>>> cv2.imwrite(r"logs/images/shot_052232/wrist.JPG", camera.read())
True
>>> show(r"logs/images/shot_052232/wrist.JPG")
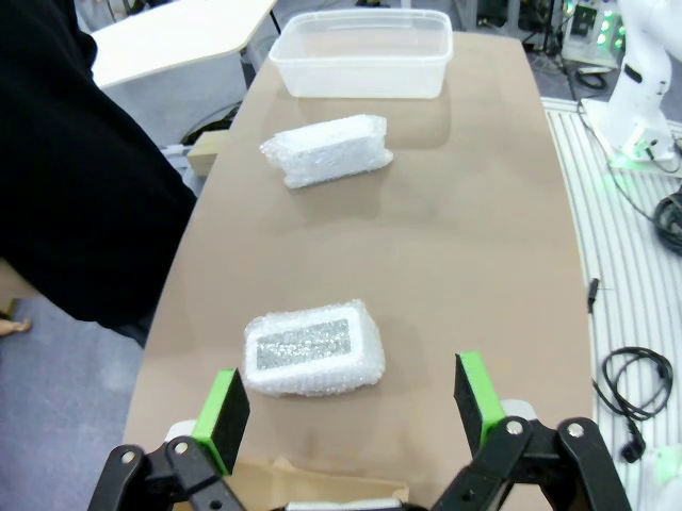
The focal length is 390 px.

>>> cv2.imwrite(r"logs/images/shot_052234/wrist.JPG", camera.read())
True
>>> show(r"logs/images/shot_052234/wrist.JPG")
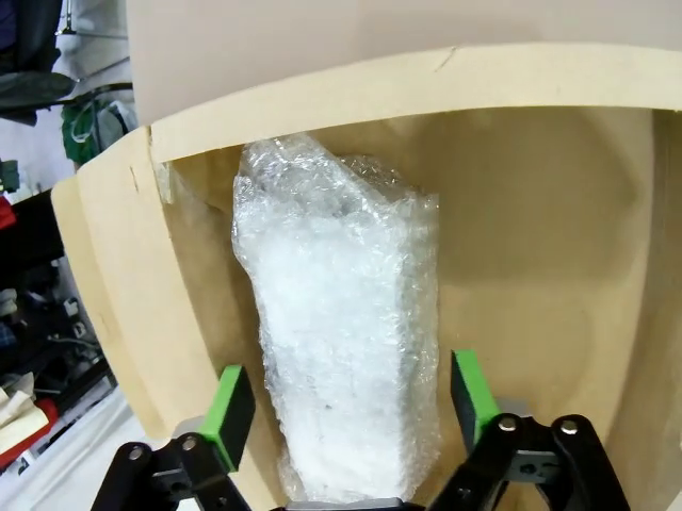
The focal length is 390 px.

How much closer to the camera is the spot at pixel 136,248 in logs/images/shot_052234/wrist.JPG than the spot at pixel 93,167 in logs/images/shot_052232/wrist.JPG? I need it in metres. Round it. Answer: 0.33 meters.
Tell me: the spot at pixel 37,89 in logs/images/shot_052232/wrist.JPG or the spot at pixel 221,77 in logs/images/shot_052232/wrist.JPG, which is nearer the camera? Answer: The spot at pixel 37,89 in logs/images/shot_052232/wrist.JPG.
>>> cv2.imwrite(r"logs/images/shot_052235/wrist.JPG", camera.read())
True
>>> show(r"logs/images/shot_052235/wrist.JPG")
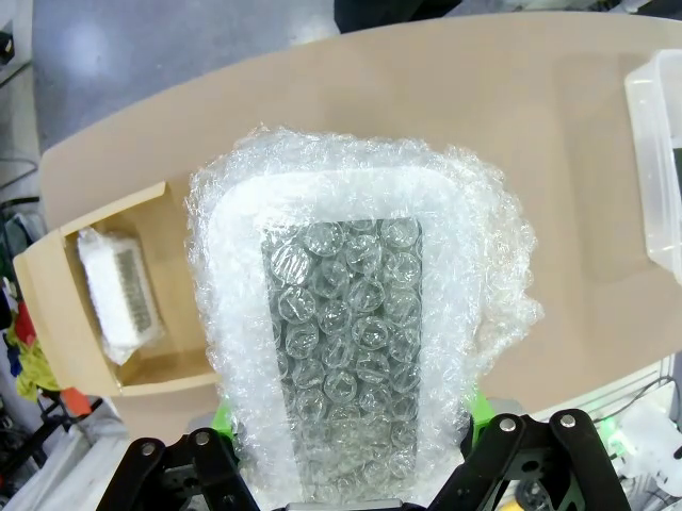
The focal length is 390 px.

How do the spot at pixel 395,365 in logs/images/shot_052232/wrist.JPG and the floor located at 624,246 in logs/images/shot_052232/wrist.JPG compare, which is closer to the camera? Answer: The spot at pixel 395,365 in logs/images/shot_052232/wrist.JPG.
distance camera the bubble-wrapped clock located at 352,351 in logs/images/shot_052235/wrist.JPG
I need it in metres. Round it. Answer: 0.10 meters.
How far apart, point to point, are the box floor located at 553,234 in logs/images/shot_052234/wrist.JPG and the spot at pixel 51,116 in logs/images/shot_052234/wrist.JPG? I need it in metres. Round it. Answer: 2.04 meters.
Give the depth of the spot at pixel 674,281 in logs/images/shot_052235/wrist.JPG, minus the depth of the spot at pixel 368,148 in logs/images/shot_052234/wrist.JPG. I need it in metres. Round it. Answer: 0.31 meters.
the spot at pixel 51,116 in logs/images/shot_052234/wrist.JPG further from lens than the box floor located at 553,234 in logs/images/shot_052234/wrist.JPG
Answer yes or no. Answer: Yes.
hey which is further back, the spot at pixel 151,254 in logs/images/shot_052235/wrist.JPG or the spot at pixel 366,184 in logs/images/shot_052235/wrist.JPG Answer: The spot at pixel 151,254 in logs/images/shot_052235/wrist.JPG.
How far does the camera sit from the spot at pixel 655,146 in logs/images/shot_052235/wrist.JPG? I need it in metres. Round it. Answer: 0.39 meters.
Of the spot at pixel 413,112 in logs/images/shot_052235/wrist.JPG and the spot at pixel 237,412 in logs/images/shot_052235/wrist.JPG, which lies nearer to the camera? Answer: The spot at pixel 237,412 in logs/images/shot_052235/wrist.JPG.
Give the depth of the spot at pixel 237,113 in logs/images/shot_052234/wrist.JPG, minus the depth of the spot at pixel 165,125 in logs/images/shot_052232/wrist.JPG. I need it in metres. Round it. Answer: -2.05 meters.
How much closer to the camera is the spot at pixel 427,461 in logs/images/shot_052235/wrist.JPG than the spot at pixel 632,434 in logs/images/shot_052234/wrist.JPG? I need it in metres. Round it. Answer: 0.04 meters.
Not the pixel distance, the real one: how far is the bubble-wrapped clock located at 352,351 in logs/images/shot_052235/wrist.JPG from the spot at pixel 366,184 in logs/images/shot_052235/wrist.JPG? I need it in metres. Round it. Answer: 0.04 meters.
